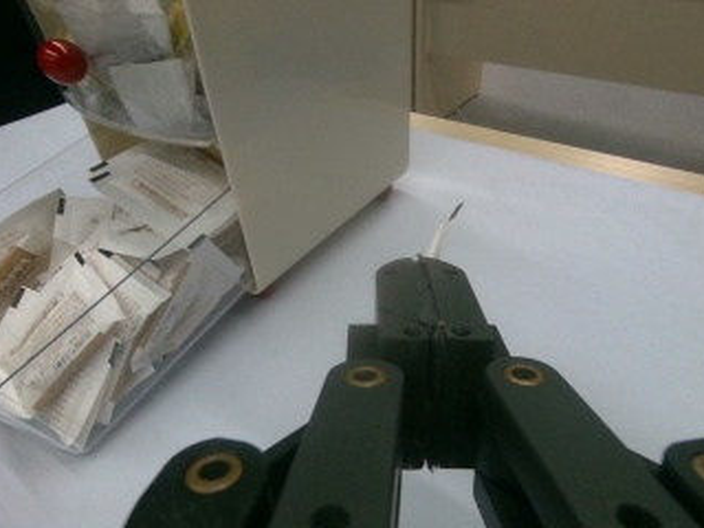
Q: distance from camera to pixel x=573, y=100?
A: Relative to the camera, pixel x=573, y=100 sits at a depth of 200.3cm.
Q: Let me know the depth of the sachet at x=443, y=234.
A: From the viewpoint of this photo, the sachet at x=443, y=234 is 31.7cm away.
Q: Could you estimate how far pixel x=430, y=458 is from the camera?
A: The distance between the lens and pixel x=430, y=458 is 8.2cm.
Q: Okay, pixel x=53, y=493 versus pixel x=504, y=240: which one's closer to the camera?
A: Between pixel x=53, y=493 and pixel x=504, y=240, the one more in the foreground is pixel x=53, y=493.
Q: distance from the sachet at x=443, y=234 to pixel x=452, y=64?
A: In the real scene, the sachet at x=443, y=234 and pixel x=452, y=64 are separated by 176.8cm, point to point.
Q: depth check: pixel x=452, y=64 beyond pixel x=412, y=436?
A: Yep
